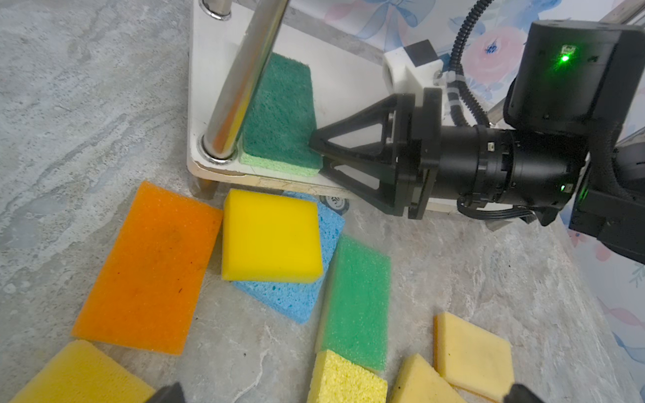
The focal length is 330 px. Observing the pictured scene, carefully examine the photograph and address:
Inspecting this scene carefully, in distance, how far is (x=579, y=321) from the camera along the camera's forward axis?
556 mm

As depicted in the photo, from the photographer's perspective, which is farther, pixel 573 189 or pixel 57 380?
pixel 573 189

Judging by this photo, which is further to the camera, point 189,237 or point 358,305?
point 358,305

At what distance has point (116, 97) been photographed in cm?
32.7

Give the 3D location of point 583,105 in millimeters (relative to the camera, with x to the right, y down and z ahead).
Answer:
(169, -57, 205)

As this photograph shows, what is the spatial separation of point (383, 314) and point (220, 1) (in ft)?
1.086

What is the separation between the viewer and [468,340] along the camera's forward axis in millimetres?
379

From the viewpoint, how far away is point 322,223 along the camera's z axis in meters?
0.359

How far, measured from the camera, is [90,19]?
0.353m

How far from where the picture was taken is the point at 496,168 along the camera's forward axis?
0.245 metres

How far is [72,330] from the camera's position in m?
0.220

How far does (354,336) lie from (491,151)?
19.5 cm

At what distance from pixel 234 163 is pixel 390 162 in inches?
4.93

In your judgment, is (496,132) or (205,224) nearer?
(496,132)

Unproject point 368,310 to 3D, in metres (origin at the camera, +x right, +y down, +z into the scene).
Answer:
(0.048, 0.104, 0.331)

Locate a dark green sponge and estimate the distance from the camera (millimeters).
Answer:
[279, 113], 300 millimeters

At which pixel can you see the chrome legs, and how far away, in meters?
(256,37), 0.186 meters

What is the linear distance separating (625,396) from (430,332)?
1.454 ft

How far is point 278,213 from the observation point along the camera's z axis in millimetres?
306
